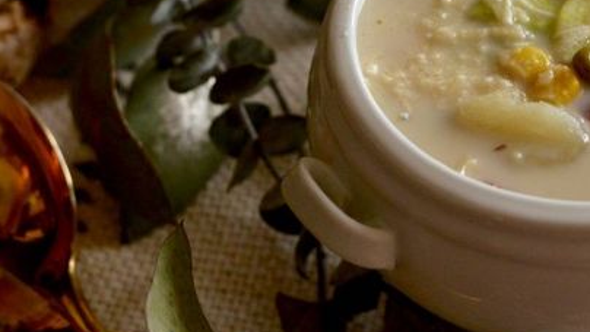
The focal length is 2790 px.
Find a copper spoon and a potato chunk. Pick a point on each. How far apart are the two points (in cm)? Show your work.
Copper spoon: pixel (29, 239), depth ~ 69.0 cm
Potato chunk: pixel (525, 125), depth ~ 61.6 cm
Difference in the image plane ~ 12.3 cm
Depth difference = 69.0 - 61.6 = 7.4 cm
Distance = sqrt(difference in the image plane**2 + depth difference**2) = sqrt(12.3**2 + 7.4**2) = 14.4 cm
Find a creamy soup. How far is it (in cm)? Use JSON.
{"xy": [577, 50], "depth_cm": 63.3}
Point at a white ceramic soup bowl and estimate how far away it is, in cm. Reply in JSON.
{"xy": [545, 242], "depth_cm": 59.1}
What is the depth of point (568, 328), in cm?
60.7
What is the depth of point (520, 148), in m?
0.615
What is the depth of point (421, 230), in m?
0.602
